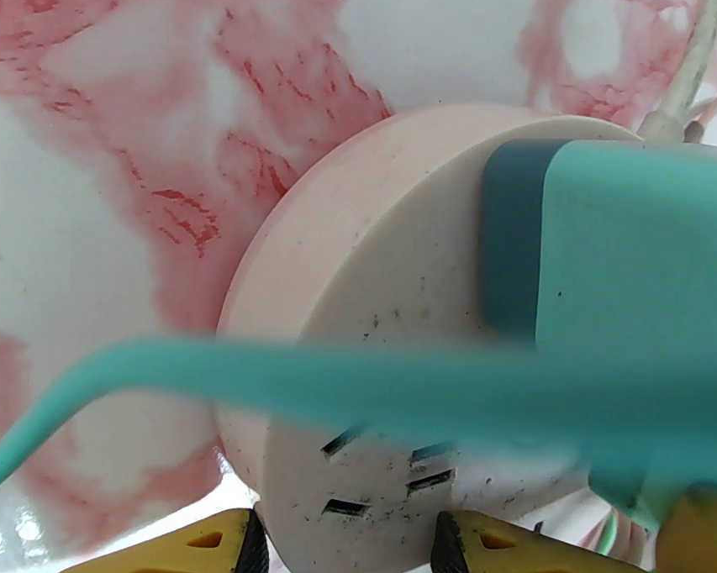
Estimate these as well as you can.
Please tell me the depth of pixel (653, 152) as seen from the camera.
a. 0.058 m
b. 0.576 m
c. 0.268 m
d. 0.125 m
a
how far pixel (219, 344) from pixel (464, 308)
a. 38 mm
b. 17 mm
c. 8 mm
a
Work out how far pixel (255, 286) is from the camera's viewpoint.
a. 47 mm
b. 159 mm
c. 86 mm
c
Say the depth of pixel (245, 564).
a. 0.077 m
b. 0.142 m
a
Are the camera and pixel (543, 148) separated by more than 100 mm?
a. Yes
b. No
b
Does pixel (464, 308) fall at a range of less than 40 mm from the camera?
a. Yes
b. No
b
